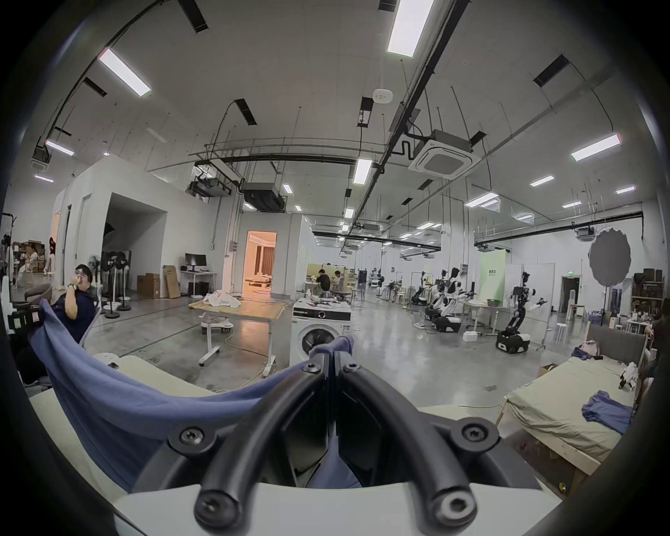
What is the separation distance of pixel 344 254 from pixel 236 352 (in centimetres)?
671.7

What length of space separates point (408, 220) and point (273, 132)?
266.95 inches

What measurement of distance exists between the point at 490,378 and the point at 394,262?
668.8 centimetres

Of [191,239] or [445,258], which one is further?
[445,258]

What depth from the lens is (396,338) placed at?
147.98 inches

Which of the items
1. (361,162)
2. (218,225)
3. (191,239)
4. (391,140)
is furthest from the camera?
(218,225)

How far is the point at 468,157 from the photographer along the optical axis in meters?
2.51

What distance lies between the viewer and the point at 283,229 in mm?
6838

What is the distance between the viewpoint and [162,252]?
399.3 cm

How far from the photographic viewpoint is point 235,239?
21.554ft

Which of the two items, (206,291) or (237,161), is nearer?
(237,161)

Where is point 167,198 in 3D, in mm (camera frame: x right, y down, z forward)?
(-4561, -1902, 3887)

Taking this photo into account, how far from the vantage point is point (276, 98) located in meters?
3.66

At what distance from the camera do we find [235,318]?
5.939 ft

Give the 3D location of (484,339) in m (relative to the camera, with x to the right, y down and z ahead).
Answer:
(3.328, 1.587, 3.412)

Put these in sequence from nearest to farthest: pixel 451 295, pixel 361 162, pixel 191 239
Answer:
1. pixel 361 162
2. pixel 451 295
3. pixel 191 239

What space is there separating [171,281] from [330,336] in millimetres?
5036

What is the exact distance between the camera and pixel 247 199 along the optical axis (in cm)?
573.2

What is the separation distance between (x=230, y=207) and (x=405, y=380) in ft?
22.71

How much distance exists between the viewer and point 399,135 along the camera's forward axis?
283.2 centimetres

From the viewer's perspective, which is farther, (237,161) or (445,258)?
(445,258)

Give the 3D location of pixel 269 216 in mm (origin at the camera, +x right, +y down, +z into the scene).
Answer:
(-2382, -1889, 6818)

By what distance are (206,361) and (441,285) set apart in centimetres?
583.1
